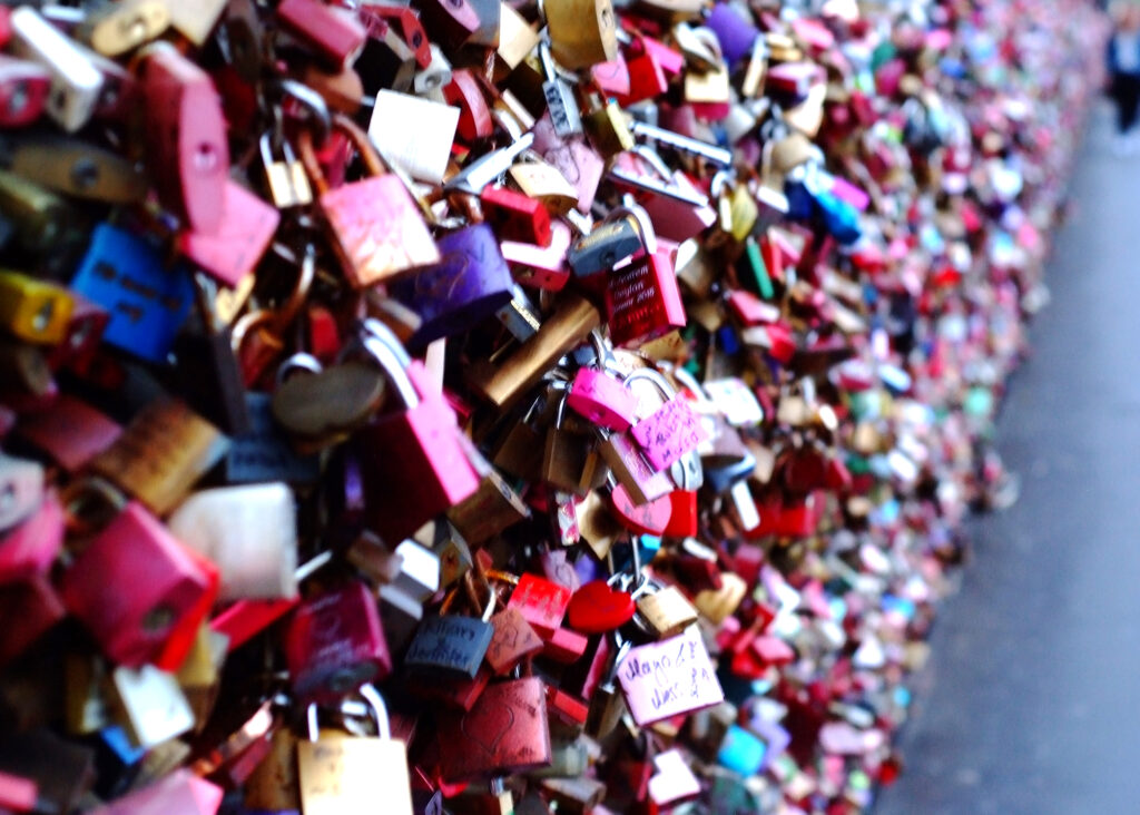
the blue padlock at 135,292 camera range:
441mm
the point at 143,47 / the blue padlock at 135,292 distance:
72mm
the red padlock at 138,583 distance to camera:
412mm
the purple padlock at 458,285 depth value:
503mm
the point at 639,473 depth value:
553mm
the point at 334,253 observed depth:
477mm
the magenta padlock at 411,450 z distance from camera:
455mm
the purple padlock at 458,285 distance from the red padlock at 138,583:
149mm
